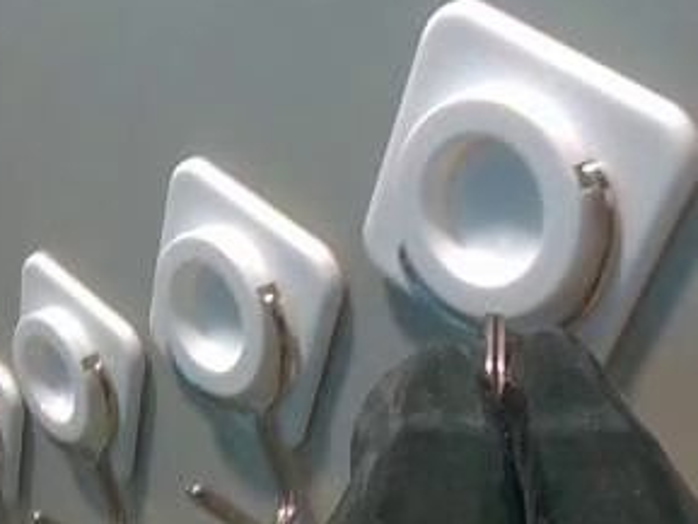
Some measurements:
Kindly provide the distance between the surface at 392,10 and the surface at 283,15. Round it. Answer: Straight-line distance, the surface at 392,10 to the surface at 283,15: 1 inch.
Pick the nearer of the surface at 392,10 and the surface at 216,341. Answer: Measured from the camera, the closer of the surface at 392,10 and the surface at 216,341 is the surface at 392,10.
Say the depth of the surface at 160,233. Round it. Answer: In this image, the depth of the surface at 160,233 is roughly 8 inches.
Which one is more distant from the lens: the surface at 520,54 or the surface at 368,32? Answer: Ranking the surface at 520,54 and the surface at 368,32 by depth, the farther comes out as the surface at 368,32.
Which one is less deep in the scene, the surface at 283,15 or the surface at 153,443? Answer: In the depth comparison of the surface at 283,15 and the surface at 153,443, the closer one is the surface at 283,15.
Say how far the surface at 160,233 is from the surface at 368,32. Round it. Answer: The vector from the surface at 160,233 to the surface at 368,32 has a length of 3 inches.
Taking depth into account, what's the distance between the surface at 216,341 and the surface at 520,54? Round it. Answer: The segment joining the surface at 216,341 and the surface at 520,54 has a length of 3 inches.
